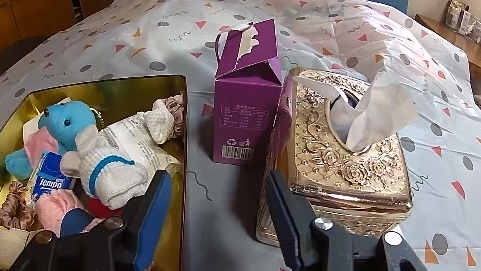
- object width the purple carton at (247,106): 59 mm
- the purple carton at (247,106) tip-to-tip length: 155 mm
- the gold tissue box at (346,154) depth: 162 mm
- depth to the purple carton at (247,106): 222 mm
